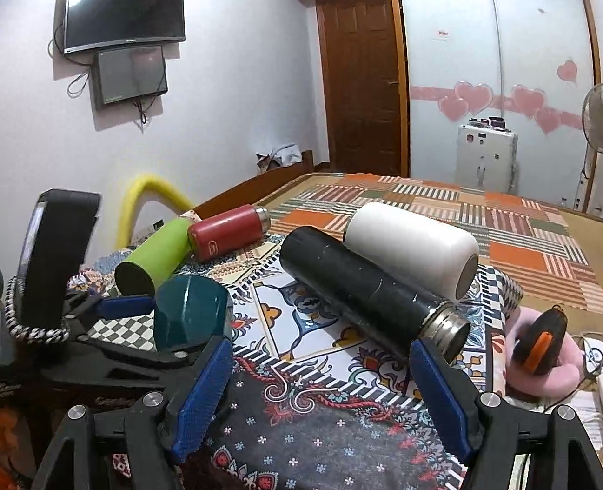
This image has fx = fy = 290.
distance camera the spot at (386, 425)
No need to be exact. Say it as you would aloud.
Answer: Seventeen centimetres.
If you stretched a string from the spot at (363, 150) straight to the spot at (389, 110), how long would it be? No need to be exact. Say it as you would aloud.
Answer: Fifty centimetres.
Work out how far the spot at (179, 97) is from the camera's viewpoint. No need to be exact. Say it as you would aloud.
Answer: One hundred thirty-nine centimetres.
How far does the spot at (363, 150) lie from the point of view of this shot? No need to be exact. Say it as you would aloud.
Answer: Two hundred seventy-six centimetres.
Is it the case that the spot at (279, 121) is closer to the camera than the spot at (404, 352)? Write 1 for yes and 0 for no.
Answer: 0
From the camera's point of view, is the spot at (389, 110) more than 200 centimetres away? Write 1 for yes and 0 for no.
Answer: 1
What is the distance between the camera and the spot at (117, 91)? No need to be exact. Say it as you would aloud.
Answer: Ninety-nine centimetres.
